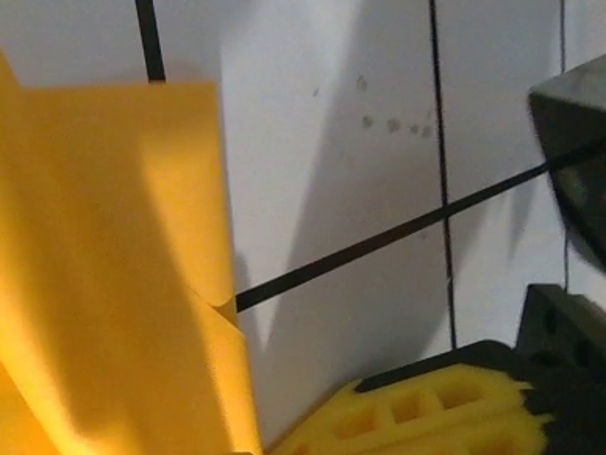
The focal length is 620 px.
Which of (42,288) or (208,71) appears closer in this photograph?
(42,288)

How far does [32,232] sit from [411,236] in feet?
0.38

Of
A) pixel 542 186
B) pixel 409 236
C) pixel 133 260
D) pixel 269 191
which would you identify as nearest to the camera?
pixel 133 260

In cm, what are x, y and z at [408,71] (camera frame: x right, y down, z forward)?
(2.9, -4.3, 17.5)

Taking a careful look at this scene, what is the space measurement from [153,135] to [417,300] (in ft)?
0.34

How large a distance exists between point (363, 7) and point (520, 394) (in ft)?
0.32

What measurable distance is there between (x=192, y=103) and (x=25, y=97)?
32mm

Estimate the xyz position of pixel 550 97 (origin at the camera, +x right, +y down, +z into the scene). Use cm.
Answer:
(4.9, -2.6, 12.8)

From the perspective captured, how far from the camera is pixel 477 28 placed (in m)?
0.20

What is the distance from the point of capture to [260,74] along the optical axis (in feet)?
0.43

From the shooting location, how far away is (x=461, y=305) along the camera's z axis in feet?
0.68

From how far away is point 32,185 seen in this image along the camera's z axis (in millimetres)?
91

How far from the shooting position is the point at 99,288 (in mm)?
103

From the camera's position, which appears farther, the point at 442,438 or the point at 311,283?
the point at 311,283

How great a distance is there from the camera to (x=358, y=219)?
16.2cm

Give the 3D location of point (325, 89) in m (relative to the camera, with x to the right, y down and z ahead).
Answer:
(0.005, -0.032, 0.149)

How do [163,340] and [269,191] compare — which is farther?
[269,191]

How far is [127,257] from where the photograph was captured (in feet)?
0.35

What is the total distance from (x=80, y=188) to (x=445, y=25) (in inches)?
5.11

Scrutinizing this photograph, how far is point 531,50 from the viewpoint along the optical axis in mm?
236

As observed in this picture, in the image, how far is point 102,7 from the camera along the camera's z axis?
10.4 centimetres

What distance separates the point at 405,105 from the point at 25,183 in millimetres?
113

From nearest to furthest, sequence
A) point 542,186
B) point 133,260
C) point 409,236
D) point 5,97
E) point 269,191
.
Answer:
point 5,97 → point 133,260 → point 269,191 → point 409,236 → point 542,186
